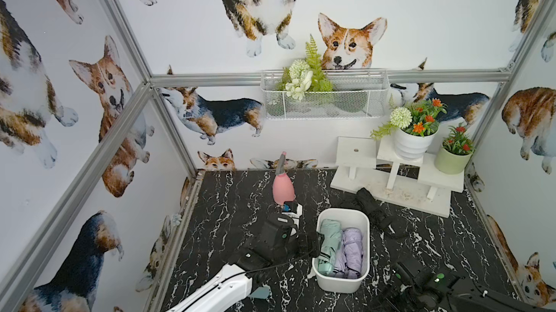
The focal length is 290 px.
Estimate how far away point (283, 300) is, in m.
0.880
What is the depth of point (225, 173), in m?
1.245
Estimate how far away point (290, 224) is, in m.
0.631
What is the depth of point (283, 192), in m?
1.090
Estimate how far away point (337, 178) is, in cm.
119.2
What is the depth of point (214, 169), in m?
1.274
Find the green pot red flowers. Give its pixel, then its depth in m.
(453, 155), 0.937 m
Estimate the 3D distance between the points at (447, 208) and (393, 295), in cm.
50.1
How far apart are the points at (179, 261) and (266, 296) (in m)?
0.336
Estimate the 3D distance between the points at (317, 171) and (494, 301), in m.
0.846
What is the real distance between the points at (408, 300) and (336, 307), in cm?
24.7
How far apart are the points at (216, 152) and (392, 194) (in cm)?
75.1
